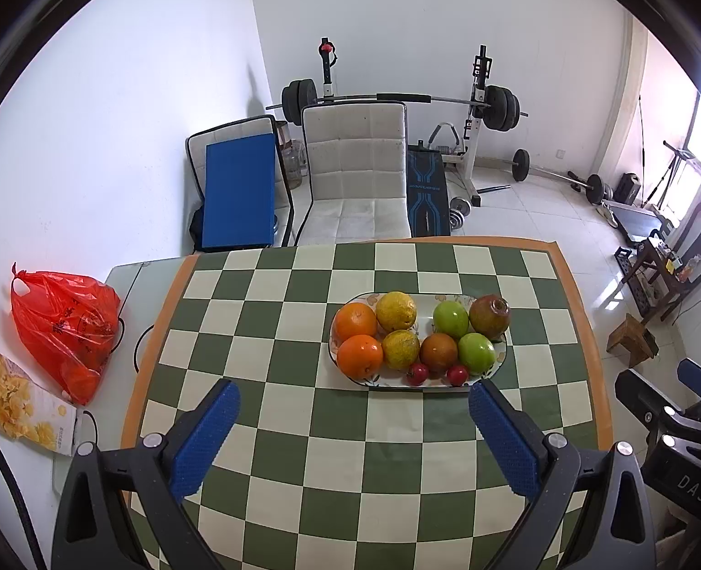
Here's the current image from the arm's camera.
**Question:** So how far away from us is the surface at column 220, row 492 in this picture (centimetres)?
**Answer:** Looks like 29.2 centimetres.

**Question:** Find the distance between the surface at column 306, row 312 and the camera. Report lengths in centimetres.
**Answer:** Looks like 47.4 centimetres.

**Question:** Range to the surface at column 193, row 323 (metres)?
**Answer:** The depth is 0.476 metres.

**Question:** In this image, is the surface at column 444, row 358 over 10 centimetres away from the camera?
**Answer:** yes

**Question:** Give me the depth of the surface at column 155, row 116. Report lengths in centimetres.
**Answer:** The depth is 69.7 centimetres.

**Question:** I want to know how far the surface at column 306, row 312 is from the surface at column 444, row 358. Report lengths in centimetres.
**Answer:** approx 24.2 centimetres

